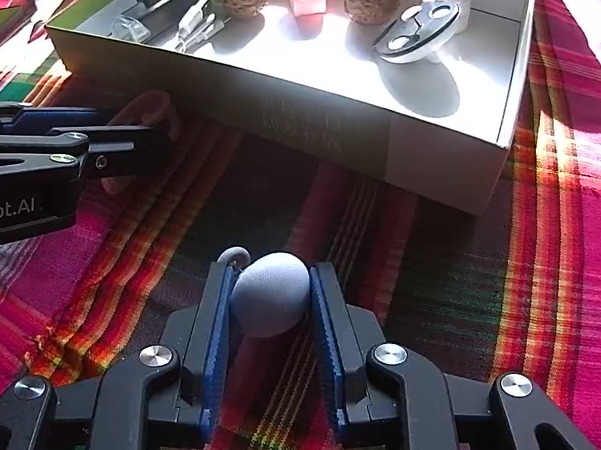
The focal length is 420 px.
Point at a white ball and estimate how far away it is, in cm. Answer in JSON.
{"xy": [271, 292], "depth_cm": 10.6}
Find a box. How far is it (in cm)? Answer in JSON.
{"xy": [422, 127], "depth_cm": 11.8}
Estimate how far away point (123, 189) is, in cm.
17.0
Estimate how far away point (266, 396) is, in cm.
10.9
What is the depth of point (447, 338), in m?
0.110
